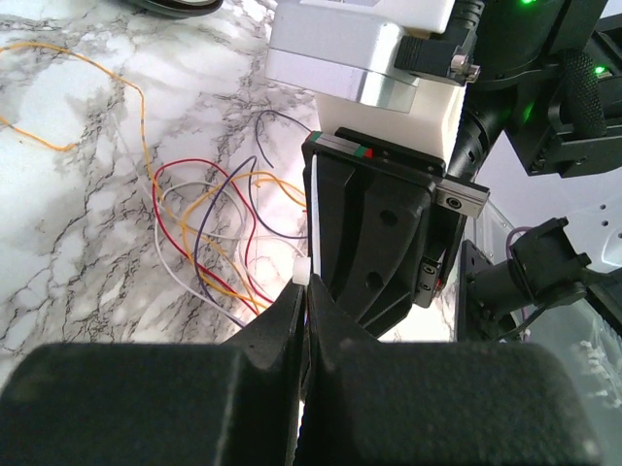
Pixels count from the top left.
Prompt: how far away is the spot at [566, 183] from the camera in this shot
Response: 69.2 centimeters

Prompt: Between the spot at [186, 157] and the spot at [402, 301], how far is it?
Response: 21.6 centimeters

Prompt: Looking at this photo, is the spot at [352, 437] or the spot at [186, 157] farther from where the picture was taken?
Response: the spot at [186, 157]

